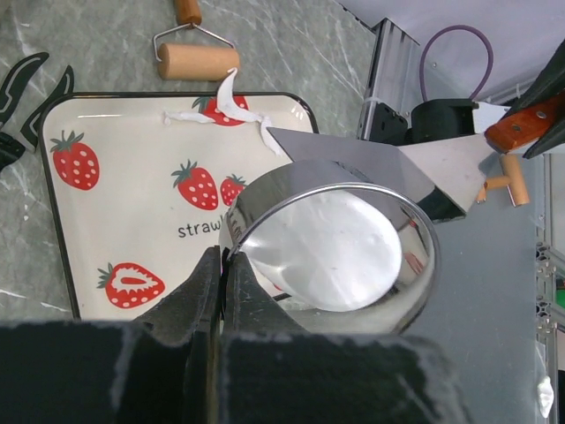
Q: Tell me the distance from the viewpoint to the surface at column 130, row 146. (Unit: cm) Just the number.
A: 40.8
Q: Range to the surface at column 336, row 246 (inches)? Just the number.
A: 5.8
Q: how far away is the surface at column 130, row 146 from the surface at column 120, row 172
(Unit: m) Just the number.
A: 0.033
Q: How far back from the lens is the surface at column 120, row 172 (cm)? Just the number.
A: 39.6
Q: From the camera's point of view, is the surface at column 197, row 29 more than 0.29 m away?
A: yes
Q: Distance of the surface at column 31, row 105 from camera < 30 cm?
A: no
